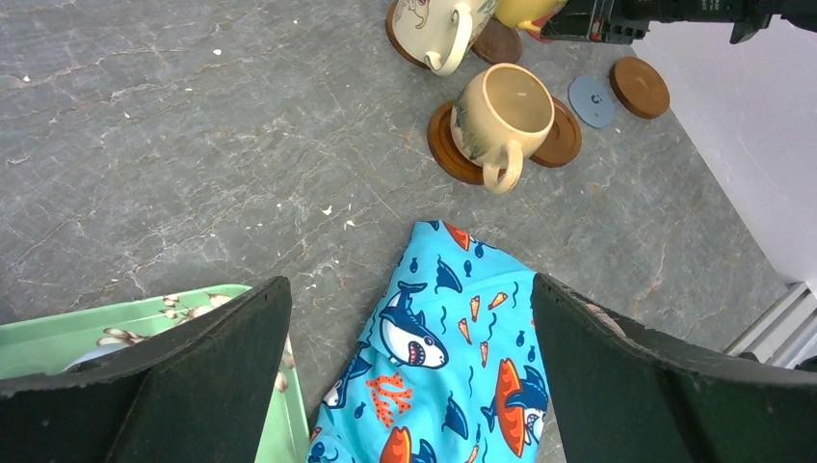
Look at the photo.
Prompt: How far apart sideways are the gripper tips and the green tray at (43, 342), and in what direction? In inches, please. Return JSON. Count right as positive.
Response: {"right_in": -10.4}

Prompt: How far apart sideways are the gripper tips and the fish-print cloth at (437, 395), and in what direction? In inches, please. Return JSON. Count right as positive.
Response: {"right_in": 0.8}

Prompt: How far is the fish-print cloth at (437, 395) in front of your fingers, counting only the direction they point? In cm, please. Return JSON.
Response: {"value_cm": 3.4}

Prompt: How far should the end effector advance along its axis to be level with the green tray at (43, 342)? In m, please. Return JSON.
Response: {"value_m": 0.049}

